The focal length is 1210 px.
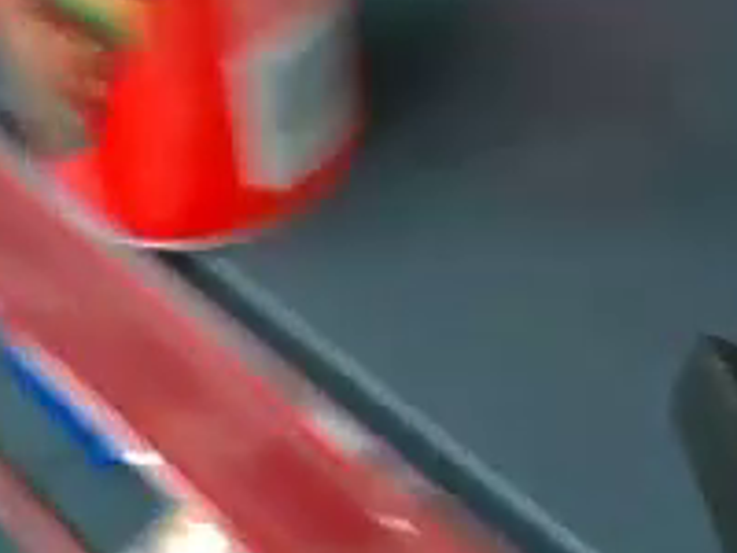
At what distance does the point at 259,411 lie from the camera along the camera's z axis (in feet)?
0.727

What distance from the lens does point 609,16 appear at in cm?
27.2

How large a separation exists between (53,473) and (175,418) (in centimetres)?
47.2

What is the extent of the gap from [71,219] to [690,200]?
4.63 inches

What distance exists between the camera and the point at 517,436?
0.210 meters

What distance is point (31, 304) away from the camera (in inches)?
10.41

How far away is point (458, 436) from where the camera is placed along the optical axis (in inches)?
8.22

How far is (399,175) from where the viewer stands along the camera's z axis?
0.249 meters

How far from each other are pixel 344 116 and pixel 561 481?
0.085 m

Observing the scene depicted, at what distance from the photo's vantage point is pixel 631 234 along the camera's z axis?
0.236 m

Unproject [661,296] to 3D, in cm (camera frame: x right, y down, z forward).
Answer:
(4.9, 0.4, 22.8)

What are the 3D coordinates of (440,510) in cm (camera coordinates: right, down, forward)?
(1.1, 3.9, 20.5)

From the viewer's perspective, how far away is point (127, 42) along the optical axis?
0.202 metres

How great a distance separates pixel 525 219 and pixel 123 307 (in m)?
0.078

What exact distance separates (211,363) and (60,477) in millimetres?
485

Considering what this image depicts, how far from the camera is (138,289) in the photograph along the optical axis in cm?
23.6

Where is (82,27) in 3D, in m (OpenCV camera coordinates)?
(-0.047, -0.041, 0.200)
